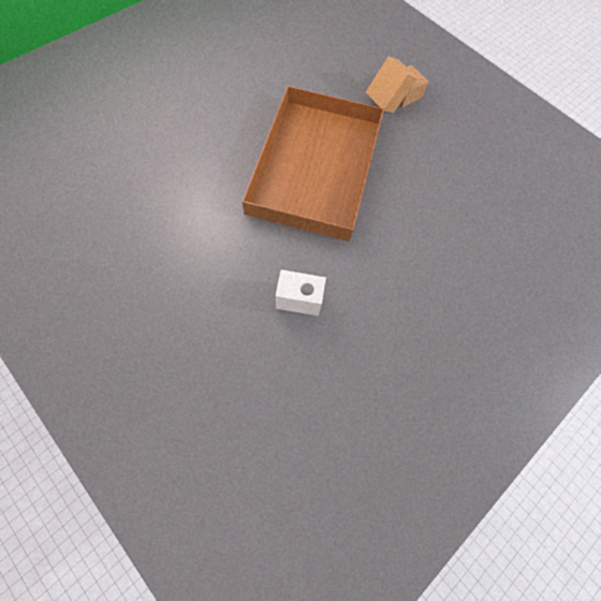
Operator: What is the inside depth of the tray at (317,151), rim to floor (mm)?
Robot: 38
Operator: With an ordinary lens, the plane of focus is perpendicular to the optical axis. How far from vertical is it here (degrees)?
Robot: 68
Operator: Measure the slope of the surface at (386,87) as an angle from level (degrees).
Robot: 58
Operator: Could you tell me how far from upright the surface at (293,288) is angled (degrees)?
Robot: 89
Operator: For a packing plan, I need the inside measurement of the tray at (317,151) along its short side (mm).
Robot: 199
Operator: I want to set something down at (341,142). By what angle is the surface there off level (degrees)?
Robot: 0
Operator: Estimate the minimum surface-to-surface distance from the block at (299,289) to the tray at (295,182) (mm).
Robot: 110
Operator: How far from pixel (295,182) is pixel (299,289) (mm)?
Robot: 250
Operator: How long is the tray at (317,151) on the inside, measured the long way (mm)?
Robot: 295
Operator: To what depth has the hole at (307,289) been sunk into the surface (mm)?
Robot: 40
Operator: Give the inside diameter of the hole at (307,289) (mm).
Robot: 23
